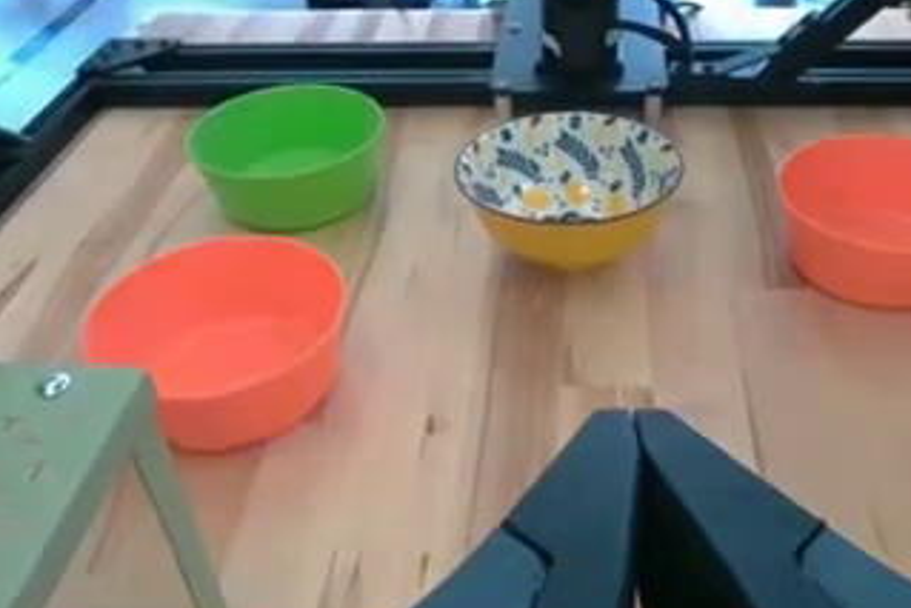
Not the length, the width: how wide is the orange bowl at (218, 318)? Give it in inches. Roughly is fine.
I'd say 5 in.

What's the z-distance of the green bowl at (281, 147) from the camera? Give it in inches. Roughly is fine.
Approximately 24 in.

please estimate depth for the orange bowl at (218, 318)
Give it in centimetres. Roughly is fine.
Around 48 cm.

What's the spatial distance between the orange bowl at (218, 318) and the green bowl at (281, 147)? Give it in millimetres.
Looks like 170 mm.

